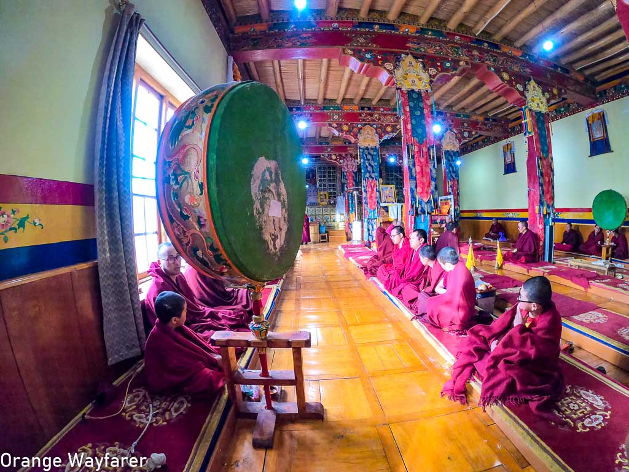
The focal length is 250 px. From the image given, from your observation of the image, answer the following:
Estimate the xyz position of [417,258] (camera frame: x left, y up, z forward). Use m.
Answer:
(-1.60, -0.35, 3.92)

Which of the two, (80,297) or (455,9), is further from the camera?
(455,9)

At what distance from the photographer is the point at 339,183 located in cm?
1459

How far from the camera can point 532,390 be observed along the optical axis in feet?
5.29

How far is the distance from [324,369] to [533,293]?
1721 mm

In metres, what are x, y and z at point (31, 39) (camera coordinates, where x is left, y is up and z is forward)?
(1.52, 1.06, 1.35)

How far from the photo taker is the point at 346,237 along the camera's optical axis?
41.5 feet

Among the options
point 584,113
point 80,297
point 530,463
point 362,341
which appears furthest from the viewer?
point 584,113

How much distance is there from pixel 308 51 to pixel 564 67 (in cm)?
664

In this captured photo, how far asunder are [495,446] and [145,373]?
2277 mm

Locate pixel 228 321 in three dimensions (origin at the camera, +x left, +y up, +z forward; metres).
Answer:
(0.96, -0.94, 2.79)

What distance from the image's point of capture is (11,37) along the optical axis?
125cm

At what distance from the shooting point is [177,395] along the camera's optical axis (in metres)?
1.75

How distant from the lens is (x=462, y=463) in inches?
54.1

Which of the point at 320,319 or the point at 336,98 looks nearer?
the point at 320,319

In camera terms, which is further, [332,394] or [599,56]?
[599,56]

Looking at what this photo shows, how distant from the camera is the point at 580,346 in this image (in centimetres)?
259

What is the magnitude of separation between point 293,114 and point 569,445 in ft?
28.7

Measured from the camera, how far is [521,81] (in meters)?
5.84

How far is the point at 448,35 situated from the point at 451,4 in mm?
548

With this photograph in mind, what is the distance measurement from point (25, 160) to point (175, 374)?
151 centimetres

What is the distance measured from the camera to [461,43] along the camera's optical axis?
5105 mm

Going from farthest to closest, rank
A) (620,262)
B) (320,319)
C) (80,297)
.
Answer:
(620,262), (320,319), (80,297)
